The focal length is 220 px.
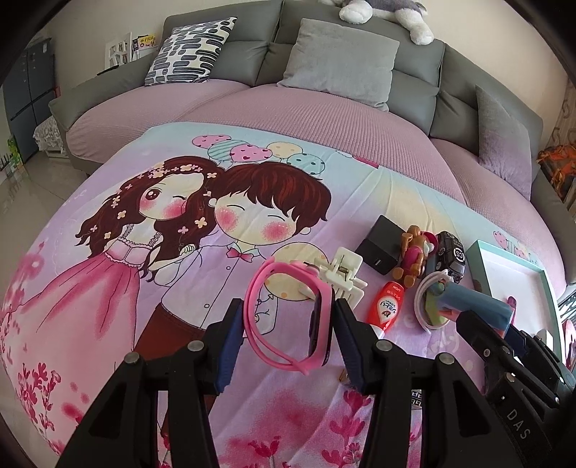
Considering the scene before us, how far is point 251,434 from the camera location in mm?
116

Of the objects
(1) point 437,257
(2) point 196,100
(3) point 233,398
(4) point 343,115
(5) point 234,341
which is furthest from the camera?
(2) point 196,100

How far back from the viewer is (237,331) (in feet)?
0.319

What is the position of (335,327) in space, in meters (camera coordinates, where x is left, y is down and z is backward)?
(-0.025, 0.041, -0.108)

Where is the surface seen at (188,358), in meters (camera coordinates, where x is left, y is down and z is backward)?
(0.036, 0.040, -0.068)

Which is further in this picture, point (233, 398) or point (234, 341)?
point (233, 398)

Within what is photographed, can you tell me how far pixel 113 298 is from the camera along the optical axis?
0.510 ft

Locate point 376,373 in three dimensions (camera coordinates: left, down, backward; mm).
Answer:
(-32, 44, -65)

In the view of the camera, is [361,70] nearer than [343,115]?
No

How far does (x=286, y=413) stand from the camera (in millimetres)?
129

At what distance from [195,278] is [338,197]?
19.3 centimetres

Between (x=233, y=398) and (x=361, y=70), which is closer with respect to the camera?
(x=233, y=398)

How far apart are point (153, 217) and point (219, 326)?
0.190 meters

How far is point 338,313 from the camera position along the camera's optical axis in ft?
0.337

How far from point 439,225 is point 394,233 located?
12.9cm

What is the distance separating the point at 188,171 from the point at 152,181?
0.167 feet

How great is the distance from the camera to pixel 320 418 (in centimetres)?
12.8

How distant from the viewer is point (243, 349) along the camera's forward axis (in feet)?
0.514

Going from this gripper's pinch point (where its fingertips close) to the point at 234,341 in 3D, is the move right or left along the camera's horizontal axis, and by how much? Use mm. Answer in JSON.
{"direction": "left", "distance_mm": 23}

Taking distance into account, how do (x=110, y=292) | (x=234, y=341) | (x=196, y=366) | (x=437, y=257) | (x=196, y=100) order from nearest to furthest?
(x=196, y=366) < (x=234, y=341) < (x=110, y=292) < (x=437, y=257) < (x=196, y=100)

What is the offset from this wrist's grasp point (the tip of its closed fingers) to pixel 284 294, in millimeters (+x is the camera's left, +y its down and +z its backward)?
(2, 6, -61)

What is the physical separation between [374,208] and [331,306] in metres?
0.200

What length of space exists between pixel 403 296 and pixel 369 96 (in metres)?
0.720

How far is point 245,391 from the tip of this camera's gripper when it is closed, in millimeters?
77

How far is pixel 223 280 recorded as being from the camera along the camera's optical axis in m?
0.191

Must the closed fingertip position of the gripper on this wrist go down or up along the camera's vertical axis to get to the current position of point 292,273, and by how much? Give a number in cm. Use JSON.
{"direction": "up", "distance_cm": 2.0}

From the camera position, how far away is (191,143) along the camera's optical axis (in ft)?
1.020
